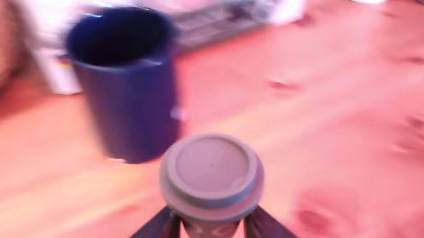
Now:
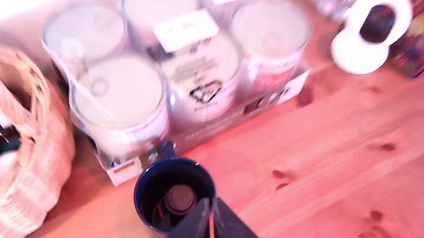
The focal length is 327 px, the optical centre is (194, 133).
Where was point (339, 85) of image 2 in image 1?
[345, 12]
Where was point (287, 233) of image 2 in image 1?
[293, 143]
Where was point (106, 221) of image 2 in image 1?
[44, 132]
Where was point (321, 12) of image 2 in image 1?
out of view
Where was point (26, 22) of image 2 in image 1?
out of view
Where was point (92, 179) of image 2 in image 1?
[35, 92]
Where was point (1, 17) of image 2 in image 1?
out of view
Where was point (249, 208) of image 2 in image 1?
[240, 119]
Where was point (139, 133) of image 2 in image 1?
out of view
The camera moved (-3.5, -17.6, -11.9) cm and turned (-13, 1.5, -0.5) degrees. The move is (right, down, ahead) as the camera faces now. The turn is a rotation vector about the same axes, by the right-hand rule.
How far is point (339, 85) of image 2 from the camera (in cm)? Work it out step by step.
Same point in image 1: (345, 12)
Lens distortion: small
Corrected for the turn = (345, 12) rotated by (13, -1.5, 0.5) degrees = (354, -78)
Shift in y = -78 - 85 = -163 px
Pixels from centre = -78 - 133 = -211 px
Depth = (focal length * move down - pixels from centre * move ahead) / shift = (327 * (-17.6) - (-211) * (-11.9)) / (-163) = (-5755.2 - 2510.9) / (-163) = -8266.1 / (-163) = 50.7 cm
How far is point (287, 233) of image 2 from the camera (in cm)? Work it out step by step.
Same point in image 1: (293, 143)
Lens distortion: small
Corrected for the turn = (293, 143) rotated by (13, -1.5, 0.5) degrees = (286, 69)
Shift in y = 69 - 233 = -164 px
Pixels from centre = 69 - 133 = -64 px
Depth = (focal length * move down - pixels from centre * move ahead) / shift = (327 * (-17.6) - (-64) * (-11.9)) / (-164) = (-5755.2 - 761.6) / (-164) = -6516.8 / (-164) = 39.7 cm
